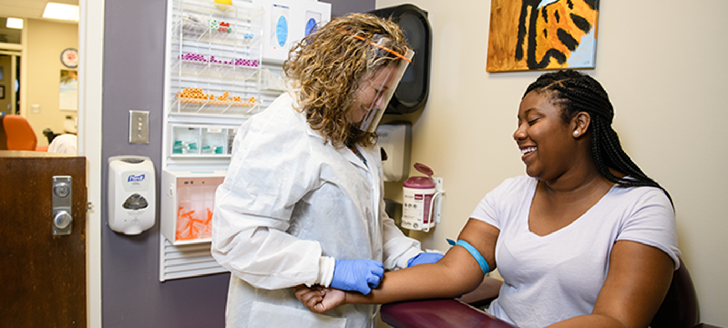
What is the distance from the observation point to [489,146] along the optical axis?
1.84 meters

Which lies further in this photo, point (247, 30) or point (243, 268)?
point (247, 30)

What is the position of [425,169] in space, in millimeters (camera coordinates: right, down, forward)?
(294, 28, 2109)

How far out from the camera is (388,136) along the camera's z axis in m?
2.34

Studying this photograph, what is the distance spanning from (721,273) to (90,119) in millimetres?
2336

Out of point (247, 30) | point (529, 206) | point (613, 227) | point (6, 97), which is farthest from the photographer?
point (6, 97)

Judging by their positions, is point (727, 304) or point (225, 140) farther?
point (225, 140)

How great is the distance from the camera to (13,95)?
25.9 ft

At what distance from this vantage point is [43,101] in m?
7.91

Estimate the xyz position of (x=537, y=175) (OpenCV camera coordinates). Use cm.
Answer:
(47, 3, 119)

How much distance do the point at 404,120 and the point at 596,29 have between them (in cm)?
107

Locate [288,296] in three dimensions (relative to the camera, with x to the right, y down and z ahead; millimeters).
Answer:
(-210, 369, 1229)

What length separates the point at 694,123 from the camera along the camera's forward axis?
1238 millimetres

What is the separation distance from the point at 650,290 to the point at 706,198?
1.46 feet

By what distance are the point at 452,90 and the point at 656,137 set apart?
904mm

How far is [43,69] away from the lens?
7910mm

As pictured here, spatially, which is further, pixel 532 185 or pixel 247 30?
pixel 247 30

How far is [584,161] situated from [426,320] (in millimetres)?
579

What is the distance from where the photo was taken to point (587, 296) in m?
1.06

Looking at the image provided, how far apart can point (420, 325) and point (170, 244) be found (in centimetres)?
148

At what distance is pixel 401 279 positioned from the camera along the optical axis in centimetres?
122

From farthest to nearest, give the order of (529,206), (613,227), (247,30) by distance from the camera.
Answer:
(247,30), (529,206), (613,227)

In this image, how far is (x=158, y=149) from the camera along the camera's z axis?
2.07 m
